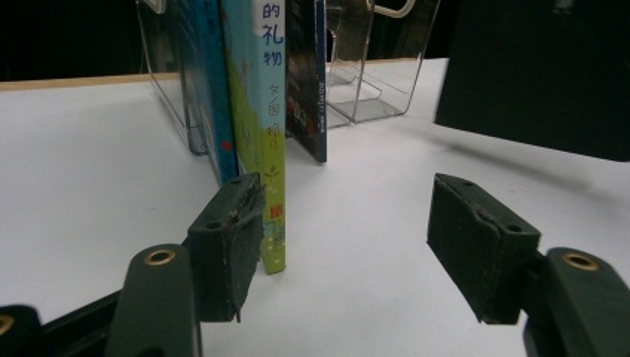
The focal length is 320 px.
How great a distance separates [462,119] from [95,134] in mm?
312

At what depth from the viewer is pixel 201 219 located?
7.1 cm

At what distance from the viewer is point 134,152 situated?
24.7 cm

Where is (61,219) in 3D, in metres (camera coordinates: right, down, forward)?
(-0.145, 0.023, 0.183)

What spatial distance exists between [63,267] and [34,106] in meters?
0.213

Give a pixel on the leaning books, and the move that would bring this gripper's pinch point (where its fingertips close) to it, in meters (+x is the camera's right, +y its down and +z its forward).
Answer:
(253, 112), offset (-0.033, -0.033, 0.007)

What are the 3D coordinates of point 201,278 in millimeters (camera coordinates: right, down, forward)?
(-24, 21, 69)

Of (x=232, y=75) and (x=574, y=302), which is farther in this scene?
(x=232, y=75)

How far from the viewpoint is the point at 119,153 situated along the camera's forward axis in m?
0.242

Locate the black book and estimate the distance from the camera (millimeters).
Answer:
(535, 73), 248 millimeters

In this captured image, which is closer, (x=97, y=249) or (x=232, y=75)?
(x=232, y=75)

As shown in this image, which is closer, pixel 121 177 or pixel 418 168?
pixel 121 177

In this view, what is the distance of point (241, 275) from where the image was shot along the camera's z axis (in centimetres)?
7.8

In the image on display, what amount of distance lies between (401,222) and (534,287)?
14.9 cm

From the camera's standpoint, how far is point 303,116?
0.259 m

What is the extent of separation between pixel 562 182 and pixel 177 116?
0.335 m

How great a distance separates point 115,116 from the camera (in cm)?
28.9

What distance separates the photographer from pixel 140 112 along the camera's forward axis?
30.1 centimetres

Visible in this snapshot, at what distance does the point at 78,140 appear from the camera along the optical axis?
0.250 metres
